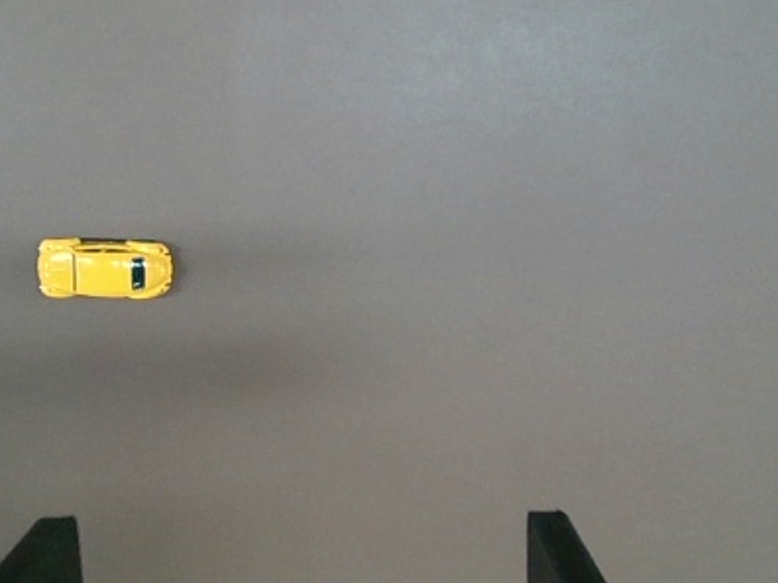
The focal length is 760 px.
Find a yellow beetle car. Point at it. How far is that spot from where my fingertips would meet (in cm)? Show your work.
Where the fingertips would meet: pixel (306, 525), depth ≈ 16.4 cm
Yellow beetle car: pixel (73, 265), depth ≈ 57.3 cm
Ahead = object depth − fingertip depth = 57.3 − 16.4 = 40.9 cm
Right of the fingertips ≈ -20.3 cm
Down from the fingertips ≈ -4.6 cm
Straight-line distance = √(ahead² + right² + down²) = √(40.9² + (-20.3)² + (-4.6)²) = 45.9 cm
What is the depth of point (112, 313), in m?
0.62
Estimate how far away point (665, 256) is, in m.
0.61
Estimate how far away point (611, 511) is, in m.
0.65
